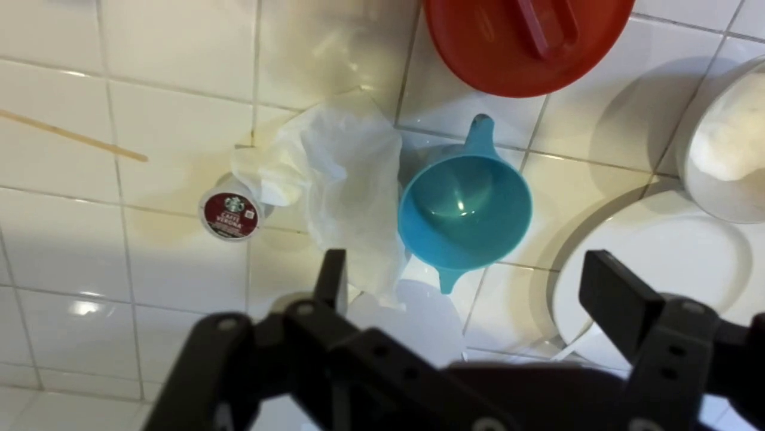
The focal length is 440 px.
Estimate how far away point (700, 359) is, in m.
0.089
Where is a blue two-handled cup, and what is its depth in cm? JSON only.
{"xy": [466, 228], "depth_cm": 37.2}
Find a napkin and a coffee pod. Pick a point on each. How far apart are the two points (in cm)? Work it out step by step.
Napkin: pixel (358, 174), depth ≈ 37.1 cm
Coffee pod: pixel (231, 215), depth ≈ 33.6 cm
Difference in the image plane ≈ 10.2 cm
Depth difference = 37.1 − 33.6 = 3.5 cm
Straight-line distance = √(difference in the image plane² + depth difference²) = √(10.2² + 3.5²) = 10.8 cm
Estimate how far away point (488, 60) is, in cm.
27.2
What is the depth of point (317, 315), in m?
0.113
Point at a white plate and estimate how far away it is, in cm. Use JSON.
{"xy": [664, 257], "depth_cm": 40.0}
